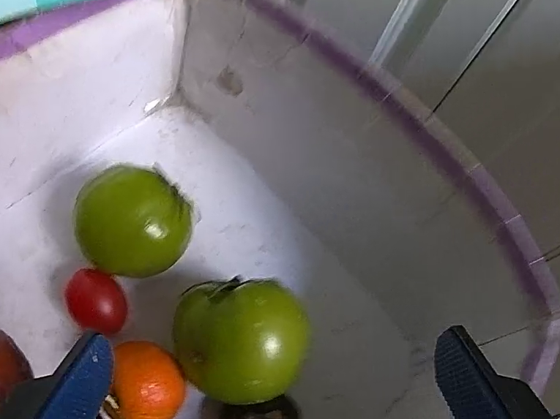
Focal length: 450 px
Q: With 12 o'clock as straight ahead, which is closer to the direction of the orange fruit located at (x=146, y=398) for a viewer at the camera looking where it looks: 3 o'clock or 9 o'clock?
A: 9 o'clock.
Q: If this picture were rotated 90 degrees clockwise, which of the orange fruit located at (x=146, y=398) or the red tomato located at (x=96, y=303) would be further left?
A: The orange fruit.
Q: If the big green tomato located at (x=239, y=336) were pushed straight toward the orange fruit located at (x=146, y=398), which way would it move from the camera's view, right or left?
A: Left.
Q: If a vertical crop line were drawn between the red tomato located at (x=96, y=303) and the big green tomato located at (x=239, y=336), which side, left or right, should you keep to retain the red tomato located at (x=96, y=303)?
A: Left.
